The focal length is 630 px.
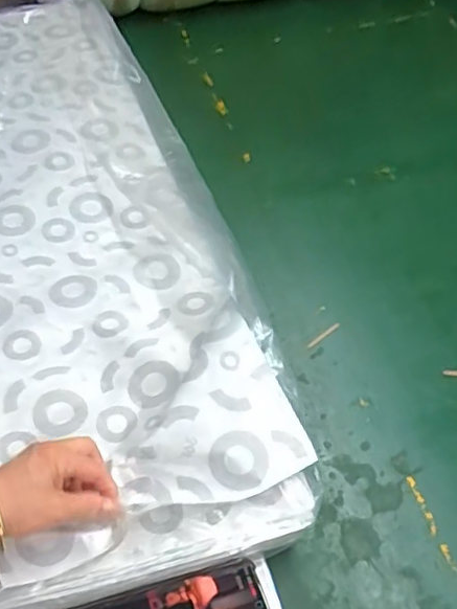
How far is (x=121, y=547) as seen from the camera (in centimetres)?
47.5

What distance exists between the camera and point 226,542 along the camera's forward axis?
48.2 cm

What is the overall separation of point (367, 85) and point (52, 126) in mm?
492

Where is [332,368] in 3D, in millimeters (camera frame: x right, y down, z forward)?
(109, 71, 680)

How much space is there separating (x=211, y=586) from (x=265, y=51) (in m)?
0.904

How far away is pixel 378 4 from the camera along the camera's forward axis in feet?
4.001

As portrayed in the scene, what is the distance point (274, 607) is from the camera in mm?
481

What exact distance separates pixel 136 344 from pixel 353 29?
81.6cm

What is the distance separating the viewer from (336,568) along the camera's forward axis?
536 mm

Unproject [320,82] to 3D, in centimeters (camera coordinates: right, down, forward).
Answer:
(13.7, -33.2, 104.1)

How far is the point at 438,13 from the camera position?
1202mm

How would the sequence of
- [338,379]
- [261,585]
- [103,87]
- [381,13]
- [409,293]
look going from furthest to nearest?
[381,13]
[103,87]
[409,293]
[338,379]
[261,585]

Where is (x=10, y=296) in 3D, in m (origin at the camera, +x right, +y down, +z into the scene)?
(-0.221, -0.007, 0.634)

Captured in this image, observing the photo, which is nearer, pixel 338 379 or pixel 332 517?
pixel 332 517

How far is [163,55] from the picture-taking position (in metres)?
1.079

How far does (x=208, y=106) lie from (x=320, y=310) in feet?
1.399

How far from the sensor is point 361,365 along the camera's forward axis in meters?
0.684

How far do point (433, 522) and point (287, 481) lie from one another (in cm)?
15.6

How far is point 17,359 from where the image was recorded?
58.4cm

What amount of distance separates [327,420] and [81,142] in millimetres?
450

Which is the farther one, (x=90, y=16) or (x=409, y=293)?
(x=90, y=16)

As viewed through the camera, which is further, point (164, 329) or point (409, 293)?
point (409, 293)

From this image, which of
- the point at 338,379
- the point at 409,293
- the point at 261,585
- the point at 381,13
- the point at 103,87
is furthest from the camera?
the point at 381,13
